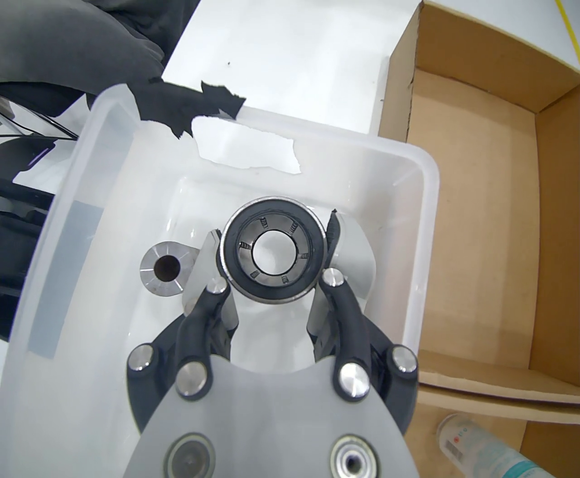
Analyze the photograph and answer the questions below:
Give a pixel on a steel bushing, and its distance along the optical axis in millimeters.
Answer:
[164, 270], 152 millimeters

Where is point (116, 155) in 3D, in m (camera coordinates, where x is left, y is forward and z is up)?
(0.106, 0.133, 0.048)

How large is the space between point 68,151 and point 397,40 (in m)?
0.654

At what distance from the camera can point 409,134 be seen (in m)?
0.226

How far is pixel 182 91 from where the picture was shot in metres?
0.114

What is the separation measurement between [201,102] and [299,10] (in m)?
0.259

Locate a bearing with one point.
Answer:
[313, 253]

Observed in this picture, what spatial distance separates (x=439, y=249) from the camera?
0.206 m

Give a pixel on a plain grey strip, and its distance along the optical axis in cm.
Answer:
(55,280), 10.6 cm

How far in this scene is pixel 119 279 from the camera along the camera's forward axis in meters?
0.188

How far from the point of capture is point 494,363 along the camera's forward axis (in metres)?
0.188

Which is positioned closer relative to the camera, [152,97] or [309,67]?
[152,97]

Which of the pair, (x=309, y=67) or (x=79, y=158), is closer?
(x=79, y=158)

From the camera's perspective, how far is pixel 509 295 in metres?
0.200

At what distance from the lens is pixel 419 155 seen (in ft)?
0.381

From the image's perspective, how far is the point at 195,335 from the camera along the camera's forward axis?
69 millimetres

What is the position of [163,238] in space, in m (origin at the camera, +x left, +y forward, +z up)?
(0.112, 0.199, -0.008)

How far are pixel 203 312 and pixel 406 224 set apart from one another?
0.115 m

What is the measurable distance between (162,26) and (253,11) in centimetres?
29.7

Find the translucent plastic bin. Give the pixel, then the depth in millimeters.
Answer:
[425,180], 115 millimeters

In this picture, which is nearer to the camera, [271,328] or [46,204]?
[271,328]

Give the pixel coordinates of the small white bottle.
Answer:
[487,451]
